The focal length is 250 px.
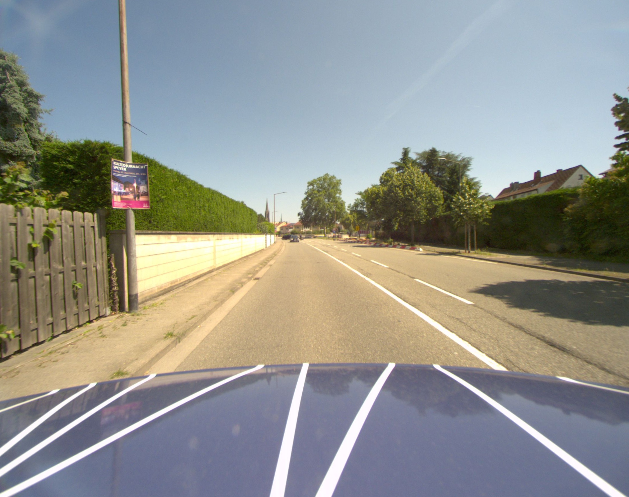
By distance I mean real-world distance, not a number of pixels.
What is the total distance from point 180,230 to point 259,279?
3.37m

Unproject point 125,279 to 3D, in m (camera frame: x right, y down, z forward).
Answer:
(-3.42, 0.56, 4.50)

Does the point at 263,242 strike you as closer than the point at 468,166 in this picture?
Yes

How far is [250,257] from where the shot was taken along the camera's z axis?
684 inches

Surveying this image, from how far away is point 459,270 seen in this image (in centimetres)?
984

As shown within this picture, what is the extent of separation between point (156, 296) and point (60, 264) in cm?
219

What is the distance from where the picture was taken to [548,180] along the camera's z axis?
1710 inches

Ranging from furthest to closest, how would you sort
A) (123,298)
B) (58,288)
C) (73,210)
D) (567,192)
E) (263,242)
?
(263,242) > (567,192) > (73,210) > (123,298) > (58,288)

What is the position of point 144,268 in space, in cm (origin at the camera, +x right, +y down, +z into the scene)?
(-374, 44, 548)

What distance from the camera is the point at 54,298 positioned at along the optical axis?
360cm

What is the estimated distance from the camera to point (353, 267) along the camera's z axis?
11172 millimetres

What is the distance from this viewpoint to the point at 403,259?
13571 mm

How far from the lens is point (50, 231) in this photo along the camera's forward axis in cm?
344

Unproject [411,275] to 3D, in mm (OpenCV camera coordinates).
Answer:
(3308, 919, 8894)

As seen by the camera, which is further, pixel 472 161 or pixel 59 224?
pixel 472 161

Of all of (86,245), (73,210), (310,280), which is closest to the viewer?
(86,245)

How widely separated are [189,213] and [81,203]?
158 inches

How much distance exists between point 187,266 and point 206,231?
4.03 meters

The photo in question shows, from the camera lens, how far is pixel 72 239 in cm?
387

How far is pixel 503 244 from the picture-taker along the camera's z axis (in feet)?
63.8

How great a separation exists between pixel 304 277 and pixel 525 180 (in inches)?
2463

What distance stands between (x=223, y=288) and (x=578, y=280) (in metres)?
10.3
